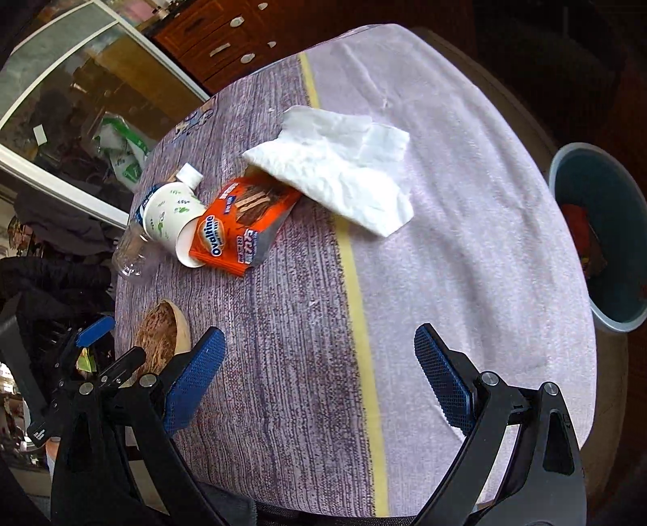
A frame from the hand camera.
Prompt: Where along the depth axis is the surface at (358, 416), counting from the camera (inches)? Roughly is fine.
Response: 6 inches

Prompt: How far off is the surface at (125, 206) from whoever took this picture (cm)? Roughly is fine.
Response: 129 centimetres

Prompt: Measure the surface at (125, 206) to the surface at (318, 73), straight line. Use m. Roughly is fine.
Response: 1.68 metres

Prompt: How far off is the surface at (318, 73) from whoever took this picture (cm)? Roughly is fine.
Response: 27 centimetres

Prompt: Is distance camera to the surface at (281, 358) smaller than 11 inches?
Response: yep

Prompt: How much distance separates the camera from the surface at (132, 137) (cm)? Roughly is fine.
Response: 73 centimetres

